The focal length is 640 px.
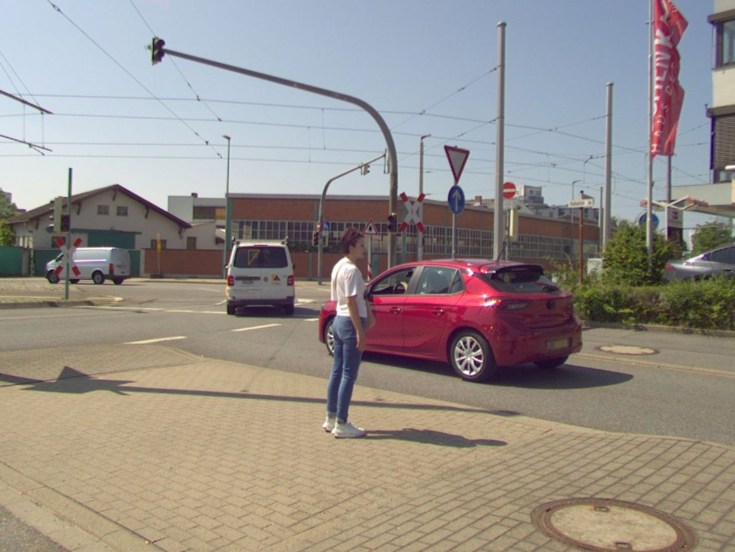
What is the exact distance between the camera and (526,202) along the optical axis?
72.1 feet

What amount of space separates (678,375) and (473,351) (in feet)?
9.98

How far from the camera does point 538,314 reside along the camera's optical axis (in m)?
7.32

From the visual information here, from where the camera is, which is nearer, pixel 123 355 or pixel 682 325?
pixel 123 355

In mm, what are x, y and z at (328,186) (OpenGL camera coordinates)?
(-2320, 5135, -37654)

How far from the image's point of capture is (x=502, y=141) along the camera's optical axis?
1896 cm

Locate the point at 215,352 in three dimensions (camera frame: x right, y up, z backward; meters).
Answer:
(-2.71, -1.32, -11.33)

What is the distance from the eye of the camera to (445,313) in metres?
7.87

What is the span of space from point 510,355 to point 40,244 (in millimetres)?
52084

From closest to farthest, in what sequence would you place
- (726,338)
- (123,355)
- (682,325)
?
(123,355), (726,338), (682,325)

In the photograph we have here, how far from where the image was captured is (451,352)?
7748 millimetres

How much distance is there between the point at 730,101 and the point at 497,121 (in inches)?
434

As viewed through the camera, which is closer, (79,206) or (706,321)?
(706,321)

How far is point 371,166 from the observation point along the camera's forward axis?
106 feet

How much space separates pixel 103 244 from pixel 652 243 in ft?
158

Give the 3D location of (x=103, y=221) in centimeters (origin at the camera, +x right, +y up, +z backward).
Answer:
(-2284, 455, -5378)

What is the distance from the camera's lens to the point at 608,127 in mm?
25219

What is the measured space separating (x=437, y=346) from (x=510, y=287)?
1.16 m

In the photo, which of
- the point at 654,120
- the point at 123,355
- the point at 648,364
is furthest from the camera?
the point at 654,120

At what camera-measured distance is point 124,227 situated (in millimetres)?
54968

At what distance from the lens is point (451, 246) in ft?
158

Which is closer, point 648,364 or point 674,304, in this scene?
point 648,364

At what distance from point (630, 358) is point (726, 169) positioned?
15.2 meters
